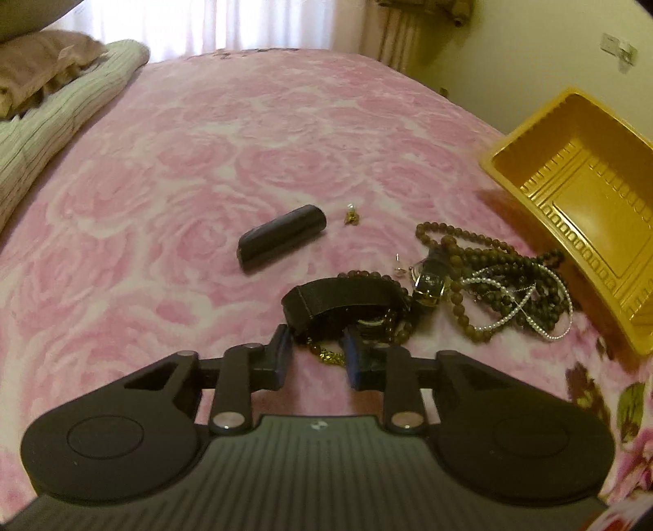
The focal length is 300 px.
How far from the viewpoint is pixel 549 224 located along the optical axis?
219 mm

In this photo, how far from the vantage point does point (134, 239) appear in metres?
0.210

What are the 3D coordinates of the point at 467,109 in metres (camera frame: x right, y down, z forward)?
(0.887, -0.889, 1.508)

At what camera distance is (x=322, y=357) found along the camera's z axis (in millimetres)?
159

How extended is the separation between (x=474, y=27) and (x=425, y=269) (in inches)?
74.56

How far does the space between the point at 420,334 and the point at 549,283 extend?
0.134 m

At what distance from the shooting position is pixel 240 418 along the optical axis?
0.061 metres

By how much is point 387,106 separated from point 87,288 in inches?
22.00

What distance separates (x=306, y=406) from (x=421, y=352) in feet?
0.244

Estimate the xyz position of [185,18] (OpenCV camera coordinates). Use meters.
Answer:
(-0.707, -1.266, 1.122)

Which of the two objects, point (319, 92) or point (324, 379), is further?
point (319, 92)

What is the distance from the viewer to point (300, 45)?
144.7 cm

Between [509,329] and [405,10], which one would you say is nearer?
[509,329]

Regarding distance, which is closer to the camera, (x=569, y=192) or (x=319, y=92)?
(x=569, y=192)

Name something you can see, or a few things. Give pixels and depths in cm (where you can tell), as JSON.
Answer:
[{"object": "folded striped quilt", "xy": [53, 123]}, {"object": "pearl strand", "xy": [507, 317]}, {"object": "small earring", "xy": [351, 215], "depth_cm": 25.1}, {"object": "black cylindrical case", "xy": [282, 239], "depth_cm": 20.9}, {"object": "gold chain", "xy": [329, 356]}, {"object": "black strap watch", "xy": [343, 300], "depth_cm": 16.0}]

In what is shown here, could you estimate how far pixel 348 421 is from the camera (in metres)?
0.061

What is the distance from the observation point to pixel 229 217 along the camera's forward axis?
24.0 cm

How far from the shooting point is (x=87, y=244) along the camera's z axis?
0.200 m
